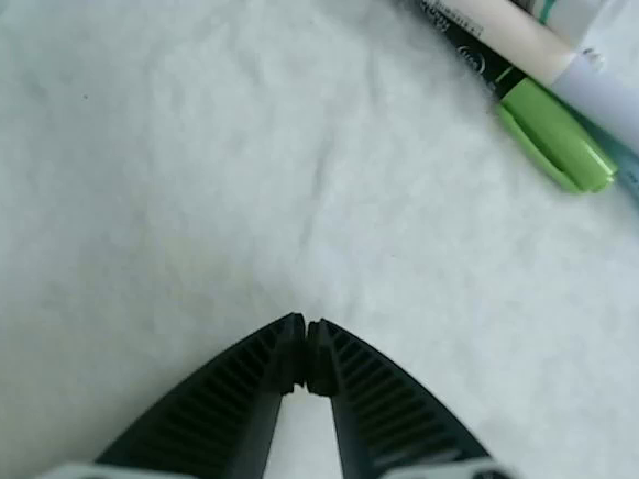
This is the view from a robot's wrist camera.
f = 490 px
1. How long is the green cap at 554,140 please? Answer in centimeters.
It measures roughly 3.9 cm.
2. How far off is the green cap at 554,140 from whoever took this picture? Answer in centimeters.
About 14.3 cm.
